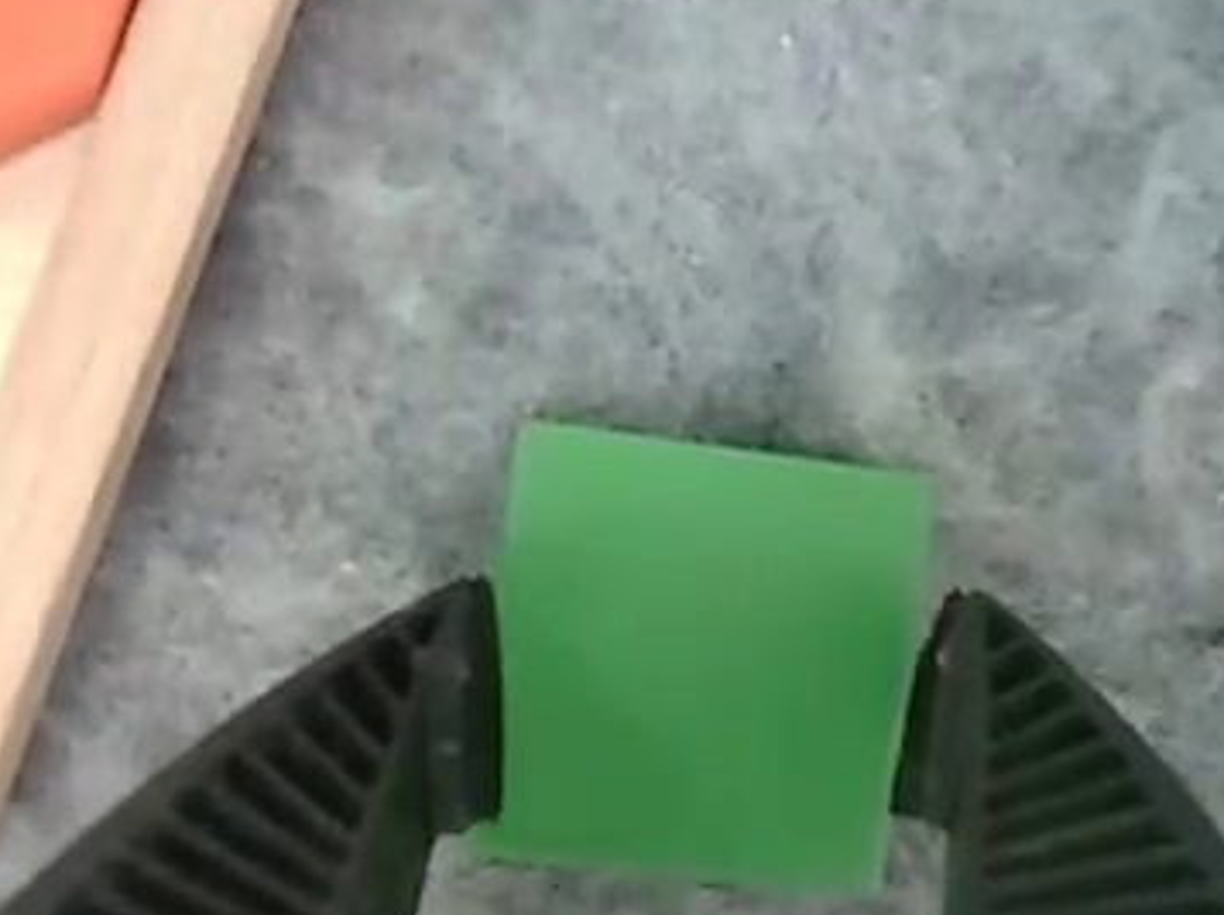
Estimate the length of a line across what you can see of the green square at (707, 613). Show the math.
Real span ~ 3.5 cm
Edges: (675, 871), (728, 449)
Span in pixels = sqrt((728 - 675)**2 + (871 - 449)**2) = 425 px
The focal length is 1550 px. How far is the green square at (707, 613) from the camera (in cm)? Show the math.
Depth = focal length * real span / span in pixels = 1550 * 3.5 / 425 = 12.8 cm
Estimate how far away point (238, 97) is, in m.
0.128
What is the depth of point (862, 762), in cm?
13.0
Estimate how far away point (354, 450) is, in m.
0.138
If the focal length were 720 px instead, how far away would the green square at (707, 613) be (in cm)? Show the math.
Depth = focal length * real span / span in pixels = 720 * 3.5 / 425 = 5.9 cm
